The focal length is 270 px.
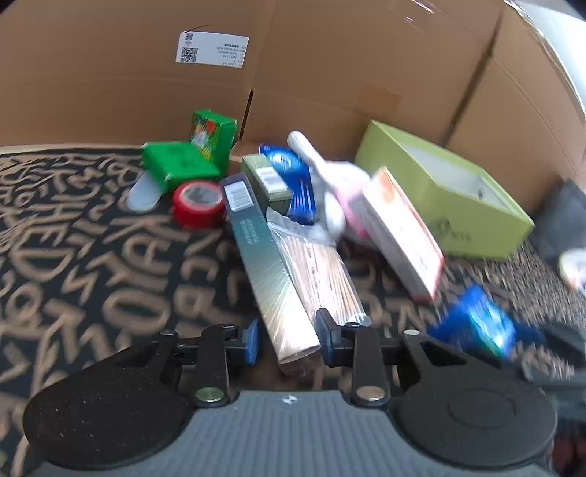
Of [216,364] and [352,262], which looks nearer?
[216,364]

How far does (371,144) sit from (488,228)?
0.195 metres

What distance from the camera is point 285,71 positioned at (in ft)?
0.916

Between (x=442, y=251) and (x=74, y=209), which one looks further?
(x=442, y=251)

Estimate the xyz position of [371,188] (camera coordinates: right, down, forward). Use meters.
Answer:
(0.068, -0.049, 0.214)

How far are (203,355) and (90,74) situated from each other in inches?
13.62

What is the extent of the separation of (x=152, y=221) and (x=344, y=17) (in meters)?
0.313

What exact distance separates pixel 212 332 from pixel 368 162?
316mm

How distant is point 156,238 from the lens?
0.191 meters

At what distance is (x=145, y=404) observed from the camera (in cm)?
5.0

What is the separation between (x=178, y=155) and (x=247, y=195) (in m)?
0.103

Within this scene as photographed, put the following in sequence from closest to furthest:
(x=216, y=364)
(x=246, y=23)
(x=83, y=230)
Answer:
(x=216, y=364)
(x=83, y=230)
(x=246, y=23)

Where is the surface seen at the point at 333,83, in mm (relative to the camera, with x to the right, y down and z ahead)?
(57, -212, 301)

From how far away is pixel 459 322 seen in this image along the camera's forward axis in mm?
156

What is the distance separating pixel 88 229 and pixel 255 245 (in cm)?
14.1

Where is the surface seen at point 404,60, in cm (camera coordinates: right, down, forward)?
(16.0, -25.9, 28.5)

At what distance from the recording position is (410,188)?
0.851 feet

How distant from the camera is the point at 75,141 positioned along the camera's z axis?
0.842 ft

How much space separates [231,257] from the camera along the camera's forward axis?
0.202 m

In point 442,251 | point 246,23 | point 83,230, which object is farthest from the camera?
point 442,251

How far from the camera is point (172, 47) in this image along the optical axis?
0.224m

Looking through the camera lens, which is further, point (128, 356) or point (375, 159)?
point (375, 159)

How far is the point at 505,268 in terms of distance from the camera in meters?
0.351
